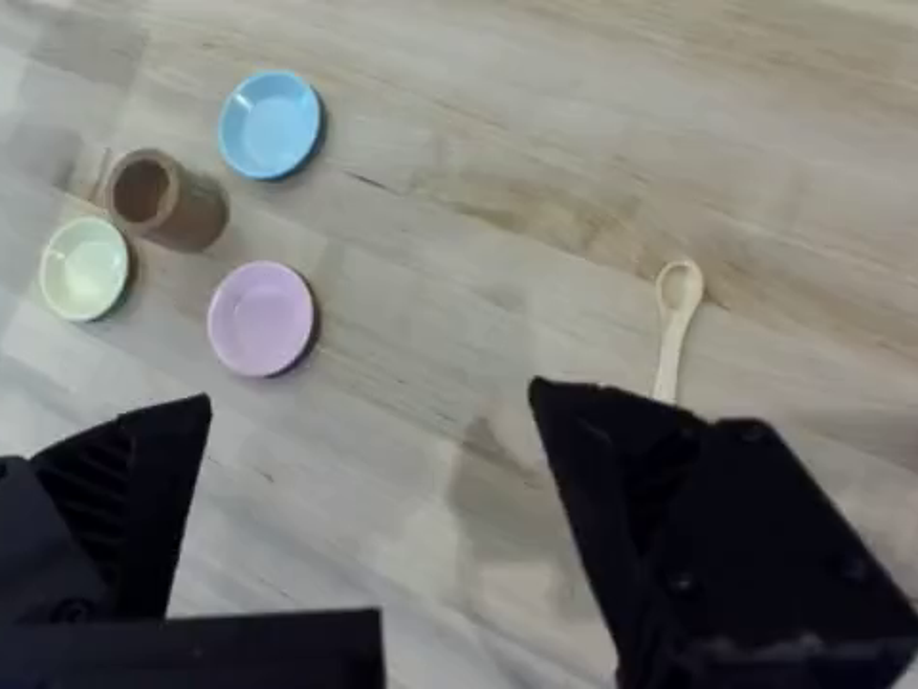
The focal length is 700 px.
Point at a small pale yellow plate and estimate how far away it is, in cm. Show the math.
Pixel: (85, 255)
Edges: (84, 217), (84, 320)
Size in pixels = 320 - 217 = 103 px
Actual size ~ 8.0 cm
Depth = focal length * actual size / size in pixels = 700 * 8.0 / 103 = 54.4 cm
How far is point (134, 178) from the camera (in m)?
0.477
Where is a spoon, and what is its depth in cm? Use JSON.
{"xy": [681, 278], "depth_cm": 40.1}
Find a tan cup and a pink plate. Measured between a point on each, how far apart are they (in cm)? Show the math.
Tan cup: pixel (167, 203), depth ~ 45.4 cm
Pink plate: pixel (261, 316), depth ~ 48.0 cm
Gap in the image plane ~ 9.2 cm
Depth gap = 48.0 - 45.4 = 2.6 cm
Distance = sqrt(gap in the image plane**2 + depth gap**2) = sqrt(9.2**2 + 2.6**2) = 9.6 cm
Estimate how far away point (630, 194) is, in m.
0.418
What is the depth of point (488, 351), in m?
0.434
